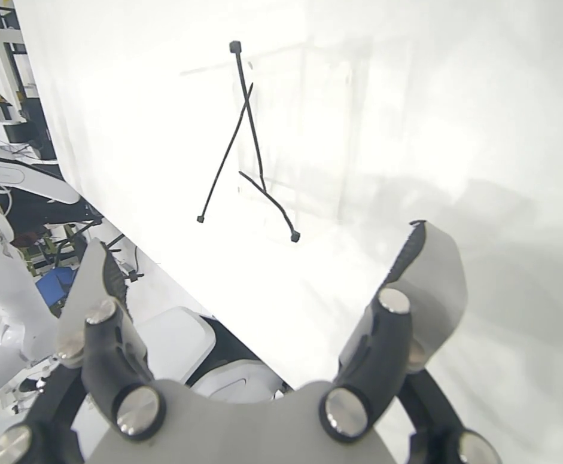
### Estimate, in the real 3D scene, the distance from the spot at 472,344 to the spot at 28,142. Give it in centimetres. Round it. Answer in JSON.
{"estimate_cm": 334}

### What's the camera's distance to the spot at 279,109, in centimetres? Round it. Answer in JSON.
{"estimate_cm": 17}

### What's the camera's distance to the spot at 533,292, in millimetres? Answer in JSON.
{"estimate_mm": 125}

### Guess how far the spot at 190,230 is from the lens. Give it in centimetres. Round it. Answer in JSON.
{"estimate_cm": 29}

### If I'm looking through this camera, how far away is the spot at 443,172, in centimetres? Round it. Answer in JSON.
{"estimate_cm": 13}

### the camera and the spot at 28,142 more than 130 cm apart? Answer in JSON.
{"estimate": true}

